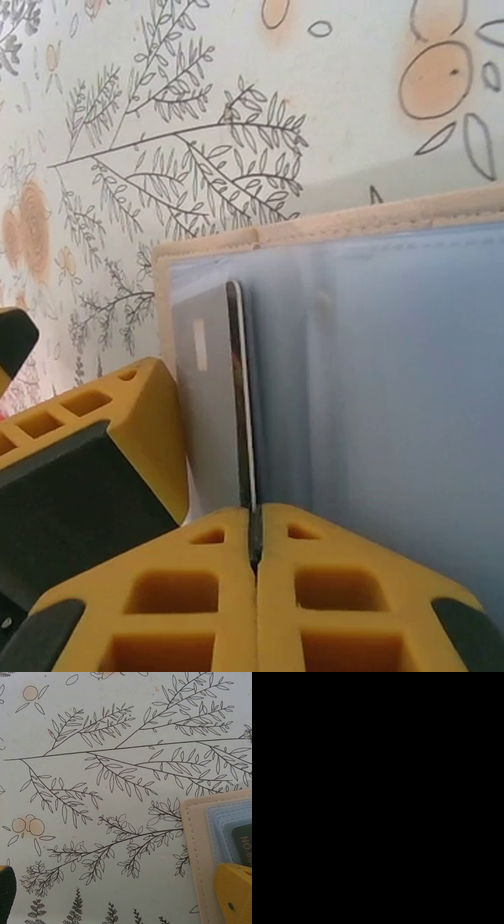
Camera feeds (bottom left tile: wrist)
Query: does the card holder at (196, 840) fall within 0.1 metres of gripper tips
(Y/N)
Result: Y
